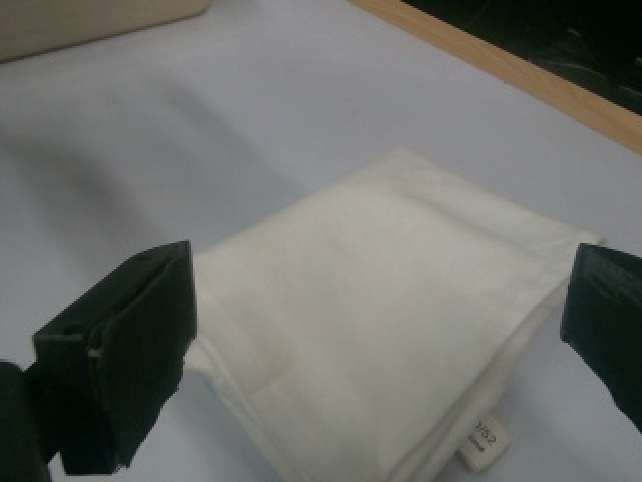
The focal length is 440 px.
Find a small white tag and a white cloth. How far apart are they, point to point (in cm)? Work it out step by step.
Small white tag: at (486, 444), depth ≈ 17.8 cm
White cloth: at (378, 298), depth ≈ 18.8 cm
Gap in the image plane ≈ 7.3 cm
Depth gap = 18.8 - 17.8 = 1.0 cm
Distance = √(gap in the image plane² + depth gap²) = √(7.3² + 1.0²) = 7.4 cm
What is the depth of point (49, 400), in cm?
5.5
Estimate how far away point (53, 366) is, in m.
0.05
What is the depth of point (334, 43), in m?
0.41
